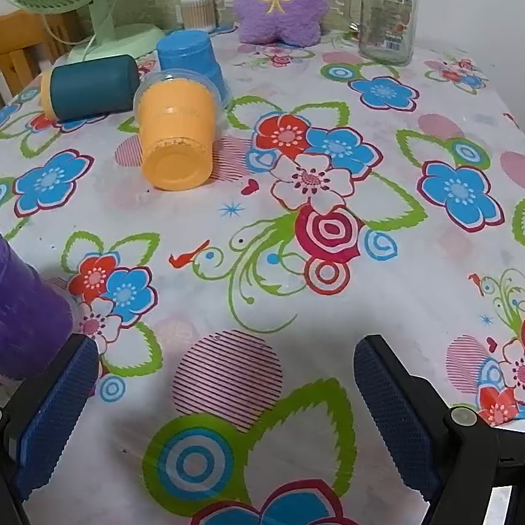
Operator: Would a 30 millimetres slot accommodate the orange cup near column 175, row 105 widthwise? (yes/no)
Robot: No.
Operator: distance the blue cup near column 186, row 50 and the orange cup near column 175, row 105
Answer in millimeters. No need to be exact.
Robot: 78 millimetres.
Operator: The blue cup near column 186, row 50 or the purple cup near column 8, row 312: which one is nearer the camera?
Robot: The purple cup.
